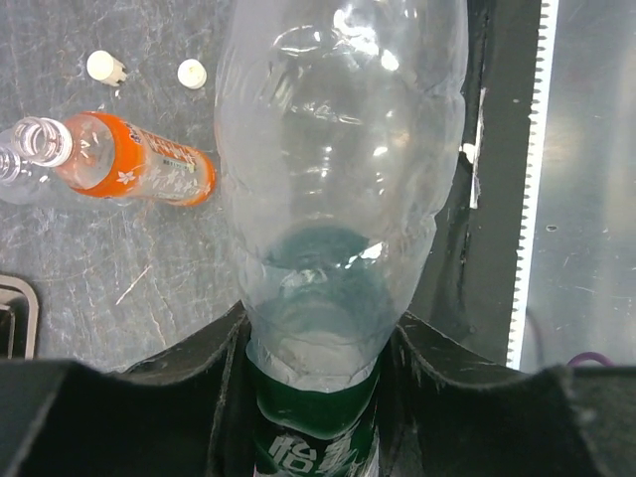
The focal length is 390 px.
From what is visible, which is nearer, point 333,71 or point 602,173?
point 333,71

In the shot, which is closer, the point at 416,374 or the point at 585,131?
the point at 416,374

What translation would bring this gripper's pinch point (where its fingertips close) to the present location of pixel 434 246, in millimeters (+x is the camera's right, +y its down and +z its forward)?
(121, -11, 270)

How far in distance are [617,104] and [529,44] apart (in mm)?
108

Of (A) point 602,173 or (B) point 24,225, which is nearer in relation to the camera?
(A) point 602,173

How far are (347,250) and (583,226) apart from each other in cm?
41.1

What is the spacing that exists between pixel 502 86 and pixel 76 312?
0.561 m

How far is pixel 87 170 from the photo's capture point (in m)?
0.267

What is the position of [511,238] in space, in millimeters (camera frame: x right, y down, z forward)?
(197, -1, 408)

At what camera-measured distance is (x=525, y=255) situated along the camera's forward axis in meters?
0.407

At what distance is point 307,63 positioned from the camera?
78 mm

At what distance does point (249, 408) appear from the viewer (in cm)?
9.6

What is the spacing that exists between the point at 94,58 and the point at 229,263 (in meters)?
0.279

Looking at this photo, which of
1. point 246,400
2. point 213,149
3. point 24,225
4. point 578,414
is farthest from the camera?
point 24,225

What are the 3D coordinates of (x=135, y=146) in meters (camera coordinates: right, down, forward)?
(-0.142, -0.070, 0.292)

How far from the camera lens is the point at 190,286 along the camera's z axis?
46.0 centimetres

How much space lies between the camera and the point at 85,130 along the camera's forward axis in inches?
10.36

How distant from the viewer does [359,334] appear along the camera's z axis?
8.3 centimetres

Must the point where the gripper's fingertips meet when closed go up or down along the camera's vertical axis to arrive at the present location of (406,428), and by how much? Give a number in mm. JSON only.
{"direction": "down", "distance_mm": 18}

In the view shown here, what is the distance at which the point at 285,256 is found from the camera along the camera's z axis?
0.275 ft

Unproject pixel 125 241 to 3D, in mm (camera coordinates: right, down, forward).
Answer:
(-240, 2, 469)

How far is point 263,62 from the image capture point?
0.263 ft

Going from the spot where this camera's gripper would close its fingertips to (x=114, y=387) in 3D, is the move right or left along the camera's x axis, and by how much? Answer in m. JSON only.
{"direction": "left", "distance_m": 0.020}

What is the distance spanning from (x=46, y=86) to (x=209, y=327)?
1.752 feet

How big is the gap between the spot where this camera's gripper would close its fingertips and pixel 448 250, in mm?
301

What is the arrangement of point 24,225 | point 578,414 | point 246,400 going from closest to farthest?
point 578,414 → point 246,400 → point 24,225

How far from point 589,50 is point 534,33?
57 millimetres
